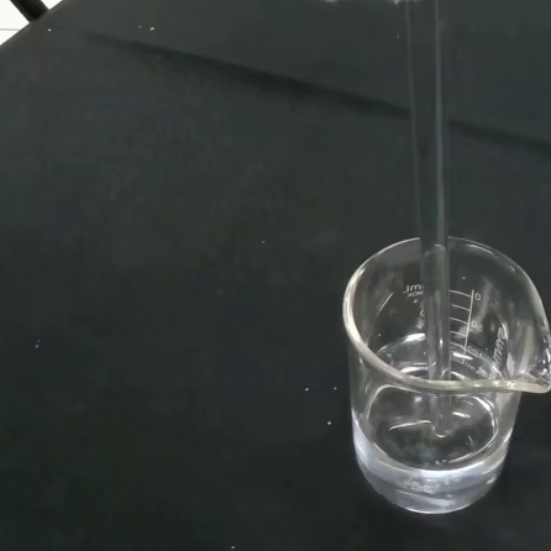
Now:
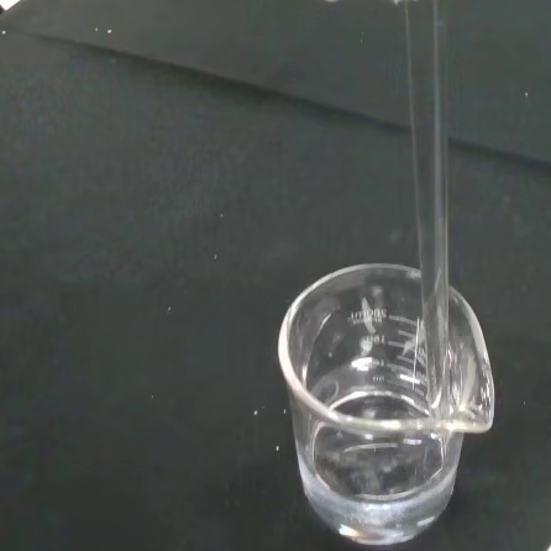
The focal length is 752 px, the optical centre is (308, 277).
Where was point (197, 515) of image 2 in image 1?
[254, 486]
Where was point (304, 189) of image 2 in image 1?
[347, 178]
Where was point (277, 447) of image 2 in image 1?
[329, 422]
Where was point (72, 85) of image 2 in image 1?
[118, 82]
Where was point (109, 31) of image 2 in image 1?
[151, 29]
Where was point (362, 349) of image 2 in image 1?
[416, 323]
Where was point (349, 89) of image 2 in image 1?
[388, 83]
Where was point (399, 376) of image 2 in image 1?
[451, 351]
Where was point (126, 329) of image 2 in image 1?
[179, 311]
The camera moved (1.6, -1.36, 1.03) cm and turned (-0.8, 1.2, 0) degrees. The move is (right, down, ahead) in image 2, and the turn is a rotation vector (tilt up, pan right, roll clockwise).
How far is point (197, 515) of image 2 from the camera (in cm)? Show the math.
Same point in image 1: (254, 486)
Lens distortion: small
Corrected for the turn = (254, 486) rotated by (0.8, -1.2, 0) degrees = (238, 475)
Parallax in x = 238 - 197 = 41 px
Pixels from centre = 238 - 308 = -70 px
Depth = (focal length × move right - pixels from centre × move ahead) / parallax = (752 × 1.6 - (-70) × 1.03) / 41 = (1203.2 - (-72.1)) / 41 = 1275.3 / 41 = 31.1 cm
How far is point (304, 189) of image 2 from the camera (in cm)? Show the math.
Same point in image 1: (347, 178)
Lens distortion: small
Corrected for the turn = (347, 178) rotated by (0.8, -1.2, 0) degrees = (331, 167)
Parallax in x = 331 - 304 = 27 px
Pixels from centre = 331 - 308 = 23 px
Depth = (focal length × move right - pixels from centre × move ahead) / parallax = (752 × 1.6 - 23 × 1.03) / 27 = (1203.2 - 23.69) / 27 = 1179.51 / 27 = 43.7 cm
